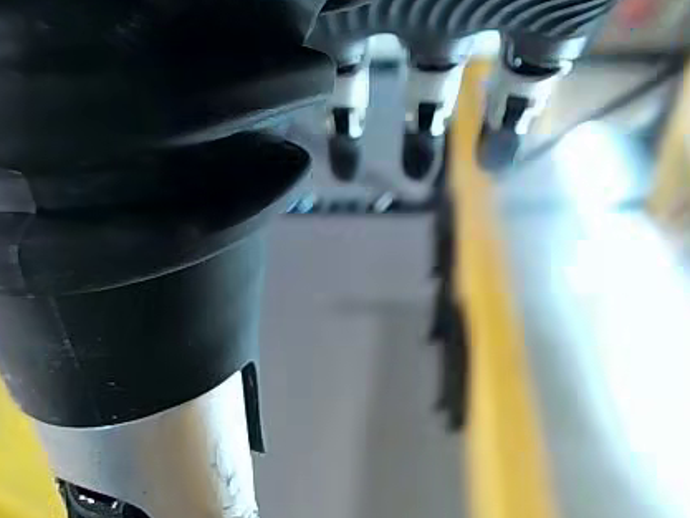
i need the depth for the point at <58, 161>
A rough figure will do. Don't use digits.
five centimetres
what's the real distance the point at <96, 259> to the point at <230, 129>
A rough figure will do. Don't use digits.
two centimetres
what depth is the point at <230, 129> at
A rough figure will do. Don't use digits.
five centimetres
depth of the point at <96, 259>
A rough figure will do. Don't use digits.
five centimetres
